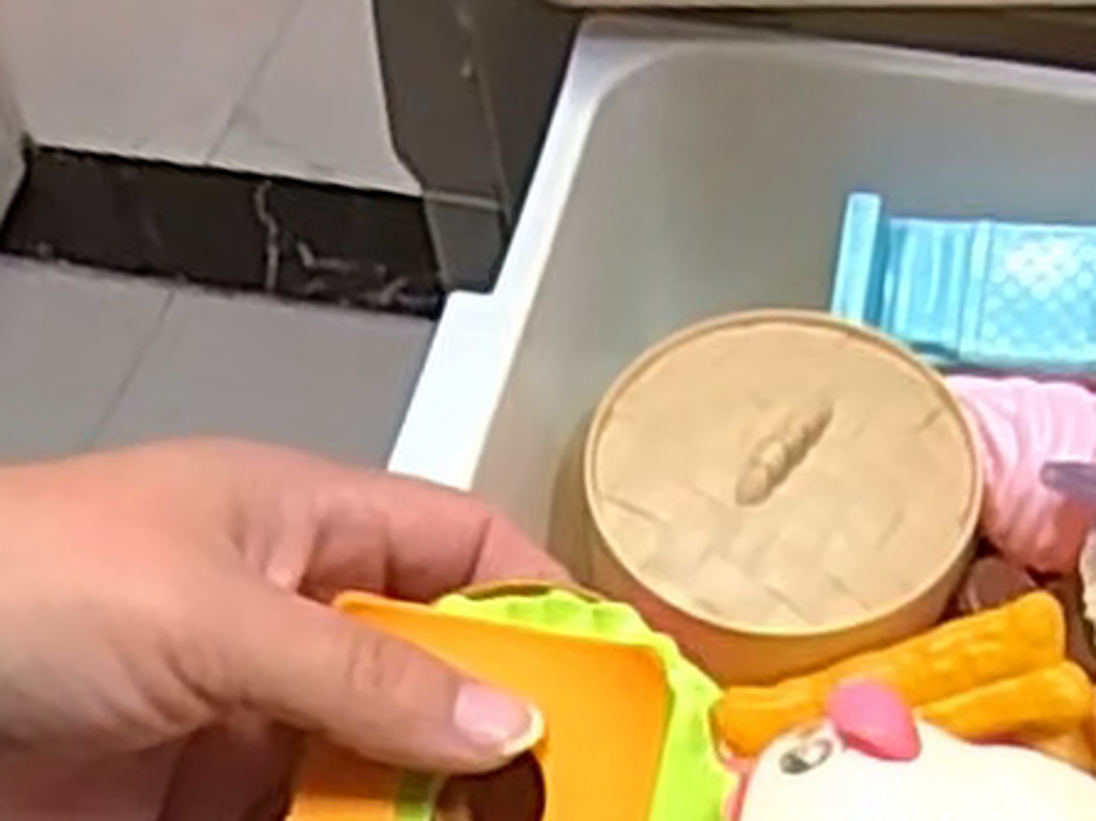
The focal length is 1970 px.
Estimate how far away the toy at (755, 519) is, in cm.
48.7
